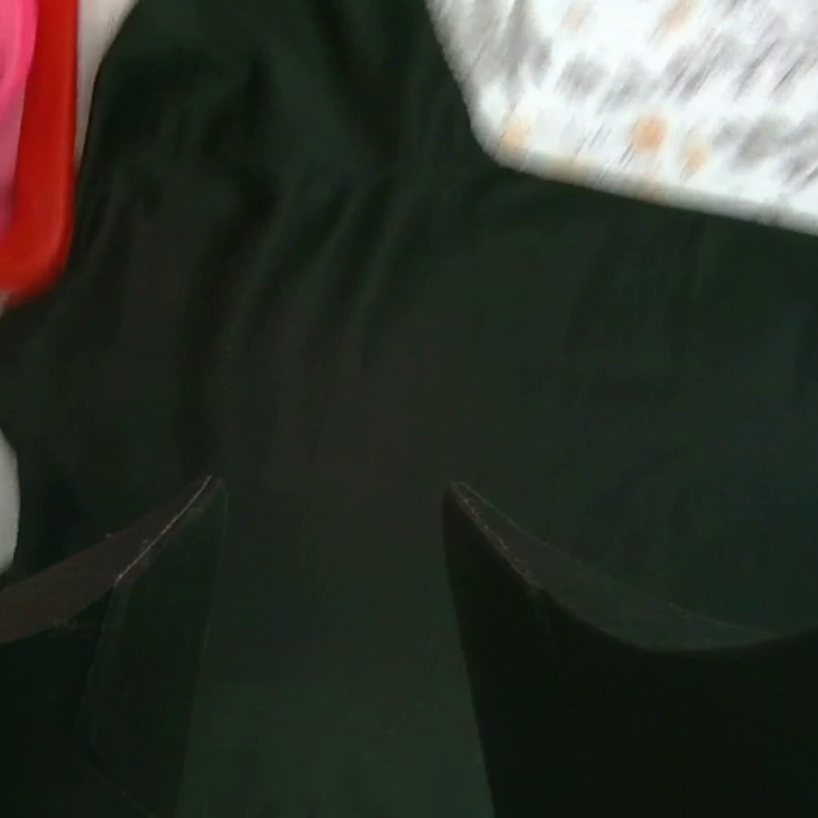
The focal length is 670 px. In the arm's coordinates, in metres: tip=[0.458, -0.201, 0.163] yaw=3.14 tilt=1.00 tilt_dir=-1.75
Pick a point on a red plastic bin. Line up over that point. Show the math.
Red plastic bin: at (55, 205)
Going straight down, the gripper lands at: (247, 490)
Error right in the picture ~ -0.068 m
Error up in the picture ~ 0.082 m
Picture right, in the arm's axes = (cos(yaw), sin(yaw)) = (cos(3.14), sin(3.14)) = (-1.000, 0.002)
Picture up, in the arm's axes = (-sin(yaw), cos(yaw)) = (-0.002, -1.000)
Move = error right * picture right + error up * picture up = -0.068 * (-1.000, 0.002) + 0.082 * (-0.002, -1.000) = (0.068, -0.082) m
Target = tip + move = (0.458, -0.201) + (0.068, -0.082) = (0.526, -0.283) m
Length of the move = sqrt(0.068**2 + (-0.082)**2) = 0.107 m
Lined up before the move (within 0.02 m)? 0.107 >= 0.02, so no
